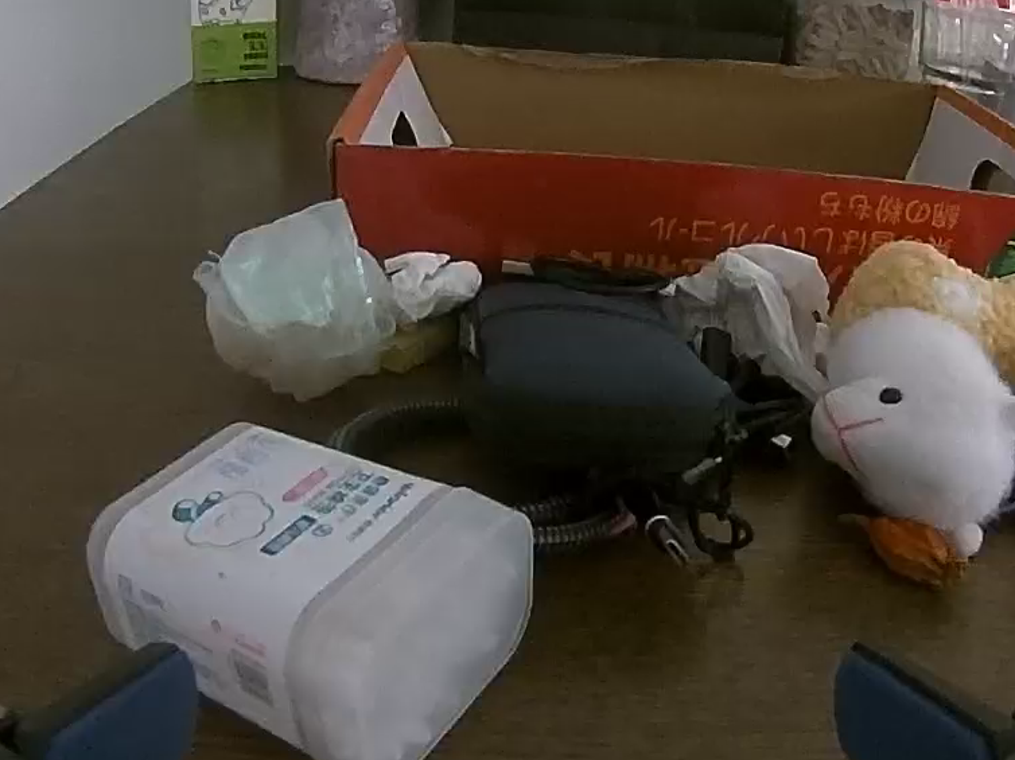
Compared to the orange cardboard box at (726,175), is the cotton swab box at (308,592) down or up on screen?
down
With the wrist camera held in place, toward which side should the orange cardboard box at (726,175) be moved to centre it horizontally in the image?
left
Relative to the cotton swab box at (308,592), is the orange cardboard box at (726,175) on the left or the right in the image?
right
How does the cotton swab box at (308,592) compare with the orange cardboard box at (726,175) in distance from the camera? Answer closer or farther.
closer
